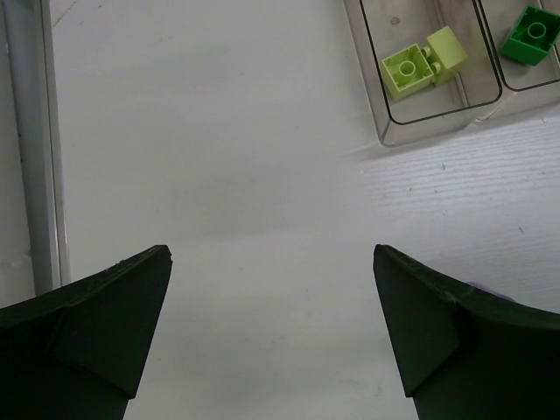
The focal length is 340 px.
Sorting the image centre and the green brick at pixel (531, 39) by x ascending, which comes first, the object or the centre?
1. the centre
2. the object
1

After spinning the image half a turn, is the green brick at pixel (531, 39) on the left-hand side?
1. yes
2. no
1

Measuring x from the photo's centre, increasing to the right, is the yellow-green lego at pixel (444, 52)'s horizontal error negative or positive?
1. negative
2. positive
2

